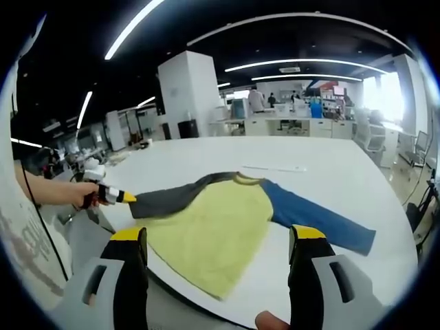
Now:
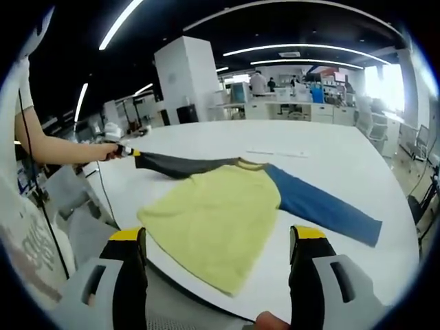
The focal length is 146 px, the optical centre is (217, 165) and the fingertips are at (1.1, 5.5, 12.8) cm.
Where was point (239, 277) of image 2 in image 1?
[229, 283]
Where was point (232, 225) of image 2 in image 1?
[225, 236]
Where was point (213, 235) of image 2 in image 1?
[207, 244]
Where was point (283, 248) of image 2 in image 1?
[274, 258]
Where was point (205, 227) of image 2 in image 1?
[200, 236]
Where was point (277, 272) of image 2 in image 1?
[266, 280]
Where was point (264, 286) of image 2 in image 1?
[252, 292]
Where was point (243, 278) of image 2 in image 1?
[232, 284]
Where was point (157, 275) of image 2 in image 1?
[152, 280]
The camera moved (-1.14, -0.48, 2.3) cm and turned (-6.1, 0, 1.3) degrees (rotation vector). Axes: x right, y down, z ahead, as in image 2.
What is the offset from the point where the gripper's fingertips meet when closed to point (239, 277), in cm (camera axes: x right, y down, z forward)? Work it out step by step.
Same point in image 1: (229, 283)
Lens distortion: too large to triangulate
Estimated depth: about 20.7 cm
Right of the camera: about 4.0 cm
Down from the camera: about 20.5 cm
Offset = (right, down, depth) - fingertips = (4.0, 20.5, 20.7) - (1.1, 5.5, 12.8) = (2.9, 15.0, 7.9) cm
Would the fingertips close on that exact spot? no
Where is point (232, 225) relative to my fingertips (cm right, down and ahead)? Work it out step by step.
Same point in image 1: (225, 236)
Lens distortion: small
With the camera's turn undone = (225, 236) rotated by (6.1, 0, -1.3) degrees = (226, 217)
Shift in y = 217 - 225 = -8 px, too small to triangulate
Estimated depth: about 32.3 cm
Right of the camera: about 3.5 cm
Down from the camera: about 14.2 cm
Offset = (right, down, depth) - fingertips = (3.5, 14.2, 32.3) - (1.1, 5.5, 12.8) = (2.4, 8.7, 19.5) cm
Would the fingertips close on that exact spot? no
